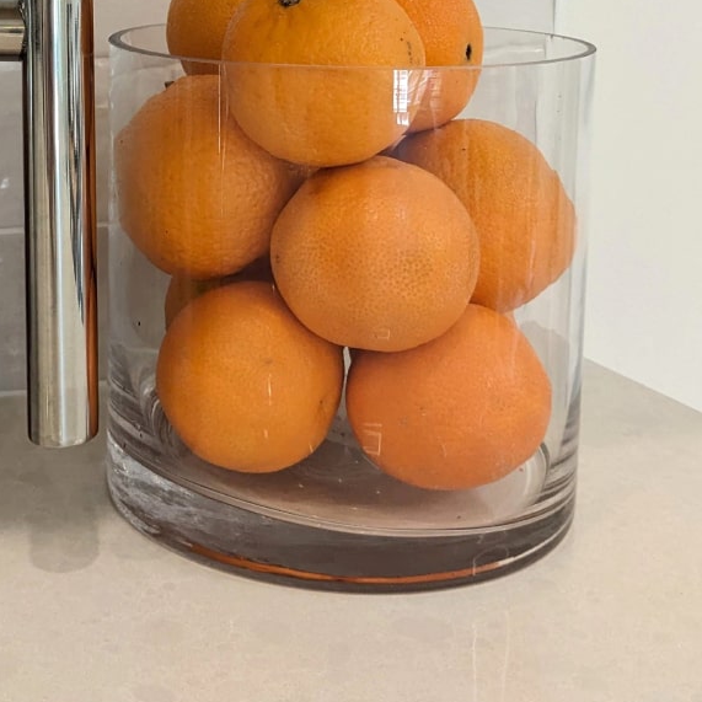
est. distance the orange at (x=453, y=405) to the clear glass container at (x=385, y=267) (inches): 2.0
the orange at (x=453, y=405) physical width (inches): 2.4
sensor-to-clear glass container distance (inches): 24.5
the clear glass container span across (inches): 5.7
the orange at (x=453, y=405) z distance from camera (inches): 25.1
